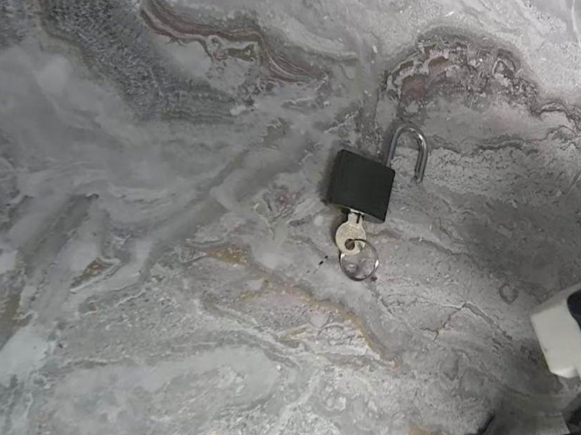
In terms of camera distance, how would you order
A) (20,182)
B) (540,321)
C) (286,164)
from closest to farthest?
(540,321), (20,182), (286,164)

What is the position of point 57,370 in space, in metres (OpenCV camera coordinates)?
(-0.085, 0.057, 0.222)

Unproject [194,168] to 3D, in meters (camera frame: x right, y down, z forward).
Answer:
(-0.040, -0.021, 0.243)

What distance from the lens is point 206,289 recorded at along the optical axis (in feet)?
0.776

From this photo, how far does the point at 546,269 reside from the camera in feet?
0.906

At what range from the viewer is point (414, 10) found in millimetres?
282

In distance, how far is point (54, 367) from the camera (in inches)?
8.75

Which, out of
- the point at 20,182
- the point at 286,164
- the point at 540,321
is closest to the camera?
the point at 540,321

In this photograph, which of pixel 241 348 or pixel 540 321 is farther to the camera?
pixel 241 348

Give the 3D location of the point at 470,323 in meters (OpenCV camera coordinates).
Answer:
(0.104, 0.058, 0.260)

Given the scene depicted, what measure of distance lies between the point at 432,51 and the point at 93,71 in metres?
0.173

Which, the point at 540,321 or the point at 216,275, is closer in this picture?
the point at 540,321

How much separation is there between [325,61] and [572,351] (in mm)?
186

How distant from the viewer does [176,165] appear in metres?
0.242

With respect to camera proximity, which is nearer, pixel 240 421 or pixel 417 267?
pixel 240 421

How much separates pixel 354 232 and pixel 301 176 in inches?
1.47

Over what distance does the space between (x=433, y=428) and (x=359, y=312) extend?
0.241ft

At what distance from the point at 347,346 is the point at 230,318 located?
0.189ft

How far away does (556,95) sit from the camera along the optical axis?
0.298m

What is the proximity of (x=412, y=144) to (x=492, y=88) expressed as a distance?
0.073 metres

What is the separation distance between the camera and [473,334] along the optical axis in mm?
260

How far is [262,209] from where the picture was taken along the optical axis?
24.7 cm

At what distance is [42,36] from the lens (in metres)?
0.240
